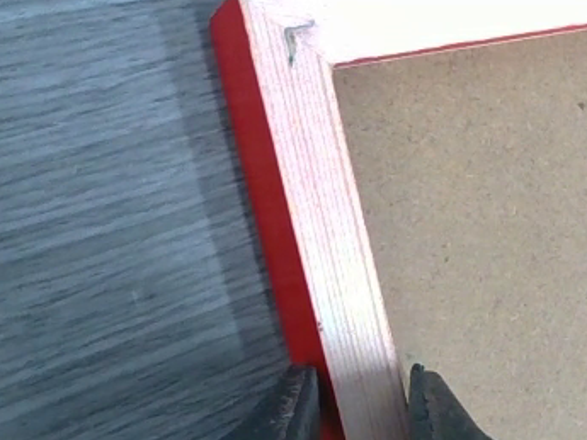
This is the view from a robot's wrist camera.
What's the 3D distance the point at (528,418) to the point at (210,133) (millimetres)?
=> approx 96mm
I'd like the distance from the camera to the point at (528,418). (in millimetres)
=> Approximately 165mm.
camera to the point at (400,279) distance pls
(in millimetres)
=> Roughly 155mm from the viewpoint.
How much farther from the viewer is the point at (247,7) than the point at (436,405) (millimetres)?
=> Something like 22mm.
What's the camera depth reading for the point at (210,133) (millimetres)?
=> Approximately 151mm.
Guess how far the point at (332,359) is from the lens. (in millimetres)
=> Estimated at 140mm.
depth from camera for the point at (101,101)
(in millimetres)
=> Estimated at 144mm.
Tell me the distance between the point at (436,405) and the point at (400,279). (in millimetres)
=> roughly 42mm
